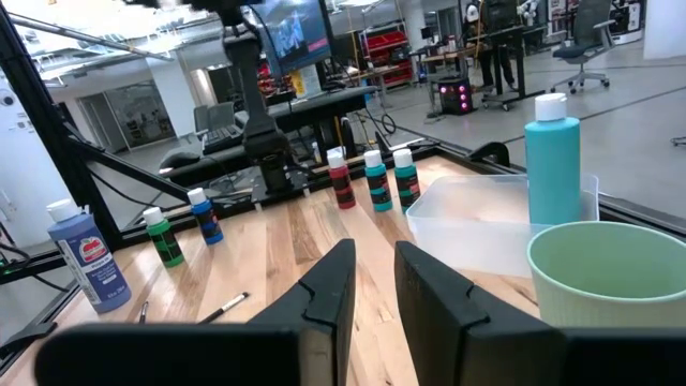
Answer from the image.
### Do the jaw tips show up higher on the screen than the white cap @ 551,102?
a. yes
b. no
b.

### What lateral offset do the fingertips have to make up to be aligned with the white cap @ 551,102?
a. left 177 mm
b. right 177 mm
b.

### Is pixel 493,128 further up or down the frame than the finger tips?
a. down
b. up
b.

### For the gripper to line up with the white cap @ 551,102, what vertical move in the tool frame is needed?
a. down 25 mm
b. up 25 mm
b.

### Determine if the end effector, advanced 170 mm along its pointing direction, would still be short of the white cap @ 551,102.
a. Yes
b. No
a.

